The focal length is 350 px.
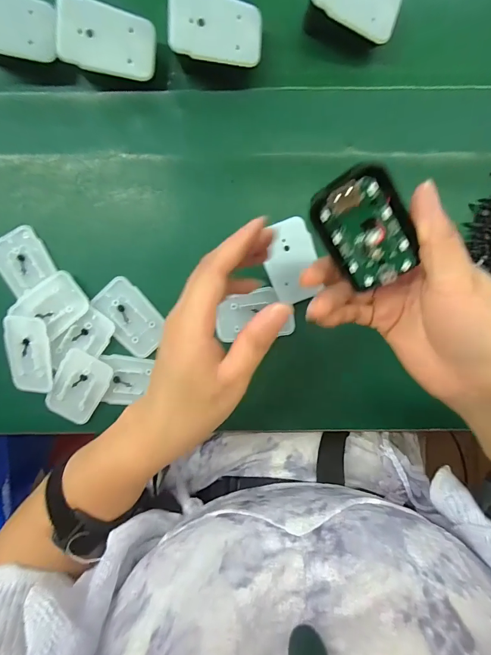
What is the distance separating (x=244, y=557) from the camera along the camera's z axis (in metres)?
0.18

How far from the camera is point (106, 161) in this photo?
0.950 feet

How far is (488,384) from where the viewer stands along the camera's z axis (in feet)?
0.63

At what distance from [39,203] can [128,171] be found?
0.08 metres

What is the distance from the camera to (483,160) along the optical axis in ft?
0.98

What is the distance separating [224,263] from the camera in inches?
7.87

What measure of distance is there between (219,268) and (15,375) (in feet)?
0.78

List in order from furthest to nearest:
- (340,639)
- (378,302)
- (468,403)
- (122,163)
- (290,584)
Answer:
(122,163)
(378,302)
(468,403)
(290,584)
(340,639)

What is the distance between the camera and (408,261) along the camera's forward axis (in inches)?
7.78

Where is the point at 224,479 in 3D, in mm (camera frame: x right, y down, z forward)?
(-19, 136, 308)

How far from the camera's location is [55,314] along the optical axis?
298 millimetres

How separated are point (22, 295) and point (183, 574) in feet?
0.83

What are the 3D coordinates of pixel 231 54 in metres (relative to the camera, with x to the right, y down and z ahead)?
(-0.011, -0.206, 0.264)

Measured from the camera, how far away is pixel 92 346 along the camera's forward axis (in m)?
0.30

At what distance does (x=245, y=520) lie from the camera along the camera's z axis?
0.679 ft

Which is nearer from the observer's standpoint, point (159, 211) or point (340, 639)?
point (340, 639)

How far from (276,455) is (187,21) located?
346 millimetres

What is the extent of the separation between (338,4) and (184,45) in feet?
0.38

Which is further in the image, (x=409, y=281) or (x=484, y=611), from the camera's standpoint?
(x=409, y=281)

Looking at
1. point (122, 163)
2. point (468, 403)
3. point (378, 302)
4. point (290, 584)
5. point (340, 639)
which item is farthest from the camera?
point (122, 163)

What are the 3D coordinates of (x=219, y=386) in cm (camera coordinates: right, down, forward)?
(-1.5, 3.3, 19.4)

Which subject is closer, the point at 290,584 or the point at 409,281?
the point at 290,584

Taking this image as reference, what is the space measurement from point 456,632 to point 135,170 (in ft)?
1.17
